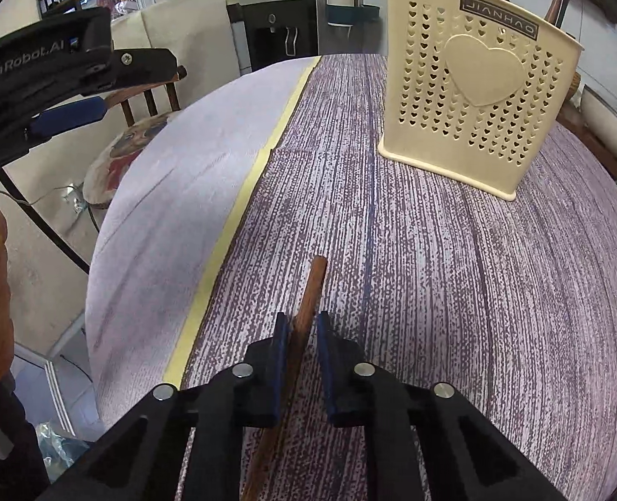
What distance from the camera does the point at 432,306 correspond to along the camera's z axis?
0.129 meters

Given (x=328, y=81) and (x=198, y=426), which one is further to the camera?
(x=328, y=81)

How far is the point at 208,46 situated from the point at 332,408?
3.311 ft

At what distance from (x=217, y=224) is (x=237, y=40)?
93.8cm

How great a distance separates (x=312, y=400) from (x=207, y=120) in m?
0.307

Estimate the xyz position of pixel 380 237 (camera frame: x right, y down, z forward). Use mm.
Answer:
(44, -8, 158)

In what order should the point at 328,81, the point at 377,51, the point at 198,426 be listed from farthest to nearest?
the point at 377,51, the point at 328,81, the point at 198,426

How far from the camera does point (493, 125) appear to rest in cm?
13.6

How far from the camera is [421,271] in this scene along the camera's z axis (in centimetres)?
14.2

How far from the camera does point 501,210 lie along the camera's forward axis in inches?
6.57

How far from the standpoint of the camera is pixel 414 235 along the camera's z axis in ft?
0.515

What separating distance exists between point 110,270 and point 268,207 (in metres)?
0.131

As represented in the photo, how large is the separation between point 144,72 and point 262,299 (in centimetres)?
12.8

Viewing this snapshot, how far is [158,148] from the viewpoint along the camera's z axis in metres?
0.247

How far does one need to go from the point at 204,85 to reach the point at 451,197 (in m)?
0.920

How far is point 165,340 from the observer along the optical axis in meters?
0.125

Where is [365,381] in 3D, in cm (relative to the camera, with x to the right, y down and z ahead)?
(1.8, 4.0, 7.2)

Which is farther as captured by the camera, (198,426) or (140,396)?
(140,396)

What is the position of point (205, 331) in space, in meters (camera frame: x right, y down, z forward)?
(-0.056, 0.044, 0.128)

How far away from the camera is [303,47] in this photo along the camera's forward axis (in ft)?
2.025

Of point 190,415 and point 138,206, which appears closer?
point 190,415

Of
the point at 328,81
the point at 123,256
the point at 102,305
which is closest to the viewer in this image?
the point at 102,305

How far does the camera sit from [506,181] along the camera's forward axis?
0.163m
